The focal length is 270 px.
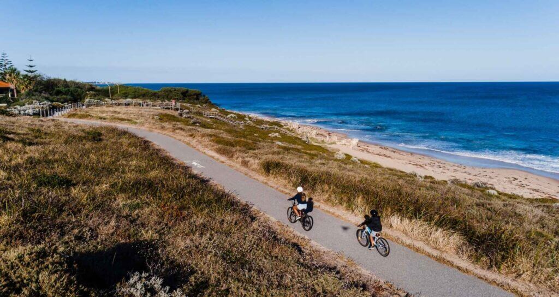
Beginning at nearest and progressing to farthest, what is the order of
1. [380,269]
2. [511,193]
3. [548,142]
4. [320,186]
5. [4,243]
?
[4,243] < [380,269] < [320,186] < [511,193] < [548,142]

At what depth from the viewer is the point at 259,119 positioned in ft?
227

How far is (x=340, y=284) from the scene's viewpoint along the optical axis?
6.59m

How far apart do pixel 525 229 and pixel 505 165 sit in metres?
34.0

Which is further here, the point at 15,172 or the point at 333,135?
the point at 333,135

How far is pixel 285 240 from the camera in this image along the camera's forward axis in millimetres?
9078

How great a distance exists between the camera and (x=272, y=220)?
35.3 feet

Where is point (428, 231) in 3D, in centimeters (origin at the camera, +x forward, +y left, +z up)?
(941, -521, -290)

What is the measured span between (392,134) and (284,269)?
57.9 m

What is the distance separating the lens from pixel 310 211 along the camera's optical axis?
11.8m

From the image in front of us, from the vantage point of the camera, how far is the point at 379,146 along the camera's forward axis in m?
48.0

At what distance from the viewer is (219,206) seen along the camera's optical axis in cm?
1035

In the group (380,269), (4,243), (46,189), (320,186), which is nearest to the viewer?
(4,243)

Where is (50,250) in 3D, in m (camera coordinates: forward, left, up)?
(6.09, 5.20, -2.31)

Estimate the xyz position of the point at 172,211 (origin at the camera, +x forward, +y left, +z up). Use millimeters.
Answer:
(9430, 3770, -2197)

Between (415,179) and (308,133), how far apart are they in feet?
109

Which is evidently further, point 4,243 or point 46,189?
point 46,189

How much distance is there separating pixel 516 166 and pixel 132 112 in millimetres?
58574

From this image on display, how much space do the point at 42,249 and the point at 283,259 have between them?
568 centimetres

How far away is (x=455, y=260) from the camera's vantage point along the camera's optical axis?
8344mm

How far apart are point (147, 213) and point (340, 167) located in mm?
16957

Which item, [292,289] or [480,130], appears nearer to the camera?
[292,289]

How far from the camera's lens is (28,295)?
459 cm
